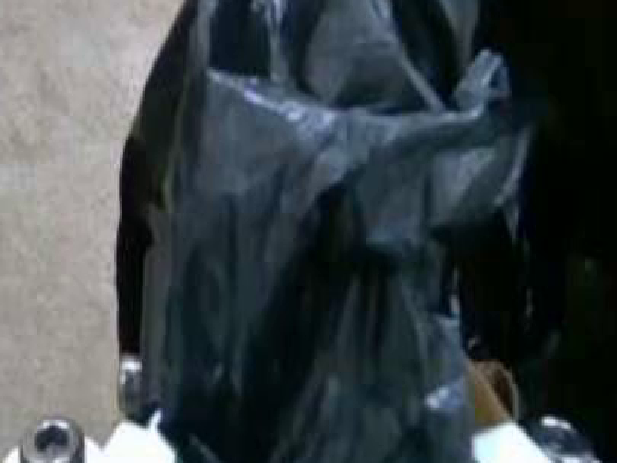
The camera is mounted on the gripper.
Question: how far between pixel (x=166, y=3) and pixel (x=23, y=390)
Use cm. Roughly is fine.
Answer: 38

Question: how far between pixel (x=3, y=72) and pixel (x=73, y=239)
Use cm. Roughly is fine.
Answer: 16

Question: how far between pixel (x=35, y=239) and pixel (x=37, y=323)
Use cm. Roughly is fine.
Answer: 6

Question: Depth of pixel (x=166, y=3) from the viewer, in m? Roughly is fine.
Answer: 0.77

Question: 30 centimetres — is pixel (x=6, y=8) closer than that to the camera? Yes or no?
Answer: no

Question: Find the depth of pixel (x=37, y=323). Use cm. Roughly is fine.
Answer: 54

